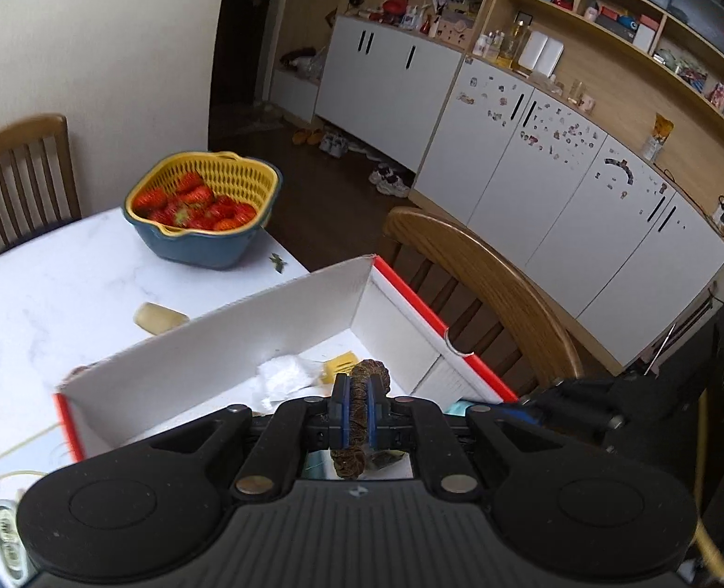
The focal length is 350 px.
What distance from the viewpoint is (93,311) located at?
30.7cm

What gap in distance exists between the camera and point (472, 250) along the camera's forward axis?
528mm

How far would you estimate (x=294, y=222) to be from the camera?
68.38 inches

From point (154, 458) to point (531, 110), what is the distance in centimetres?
182.2

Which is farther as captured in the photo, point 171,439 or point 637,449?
point 637,449

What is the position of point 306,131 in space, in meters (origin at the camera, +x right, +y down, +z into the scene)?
(-0.409, -1.205, 2.372)

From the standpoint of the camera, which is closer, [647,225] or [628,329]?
[647,225]

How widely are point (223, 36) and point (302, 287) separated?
113.55 inches

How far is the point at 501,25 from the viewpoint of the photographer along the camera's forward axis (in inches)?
54.28

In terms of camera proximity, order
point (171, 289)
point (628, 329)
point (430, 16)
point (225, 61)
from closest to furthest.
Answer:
point (171, 289)
point (628, 329)
point (430, 16)
point (225, 61)

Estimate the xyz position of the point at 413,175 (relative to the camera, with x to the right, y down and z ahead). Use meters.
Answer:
(0.328, -0.747, 2.099)

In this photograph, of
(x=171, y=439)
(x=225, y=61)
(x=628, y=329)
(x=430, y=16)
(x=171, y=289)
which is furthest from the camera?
(x=225, y=61)

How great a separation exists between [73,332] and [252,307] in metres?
0.237

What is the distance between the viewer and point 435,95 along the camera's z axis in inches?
66.21

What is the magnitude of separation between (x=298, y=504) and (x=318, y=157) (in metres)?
2.449

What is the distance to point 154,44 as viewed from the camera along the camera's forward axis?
0.720m

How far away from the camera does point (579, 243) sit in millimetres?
1474

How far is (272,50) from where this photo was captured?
7.666ft

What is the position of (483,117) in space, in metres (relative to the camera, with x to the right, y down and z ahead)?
(0.629, -0.915, 1.564)

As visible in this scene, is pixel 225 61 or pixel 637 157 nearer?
pixel 637 157

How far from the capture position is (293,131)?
8.144ft

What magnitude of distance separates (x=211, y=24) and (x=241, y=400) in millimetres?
1168

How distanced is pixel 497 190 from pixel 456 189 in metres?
0.258
